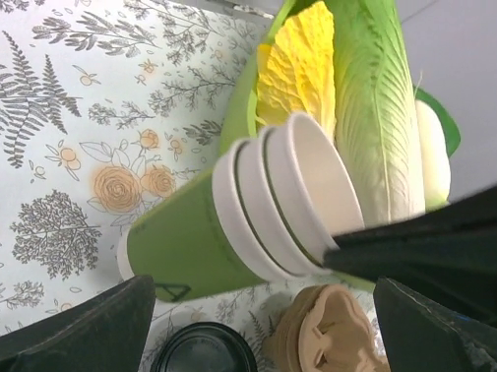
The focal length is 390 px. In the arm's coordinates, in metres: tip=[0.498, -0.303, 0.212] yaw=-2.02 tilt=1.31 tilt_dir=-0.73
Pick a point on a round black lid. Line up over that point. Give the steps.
Round black lid: pixel (204, 371)
Spot straight below the gripper: (78, 319)
Error right in the picture ≈ 0.103 m
Error up in the picture ≈ -0.036 m
Picture right, in the arm's axes = (cos(yaw), sin(yaw)) = (cos(-2.02), sin(-2.02)) = (-0.434, -0.901)
Picture up, in the arm's axes = (-sin(yaw), cos(yaw)) = (0.901, -0.434)
Move = error right × picture right + error up × picture up = 0.103 × (-0.434, -0.901) + (-0.036) × (0.901, -0.434) = (-0.077, -0.077) m
Goal = tip + move = (0.498, -0.303) + (-0.077, -0.077) = (0.421, -0.380) m
Distance to move = √((-0.077)² + (-0.077)²) = 0.109 m
Lined up already (within 0.02 m)? 0.109 ≥ 0.02, so no
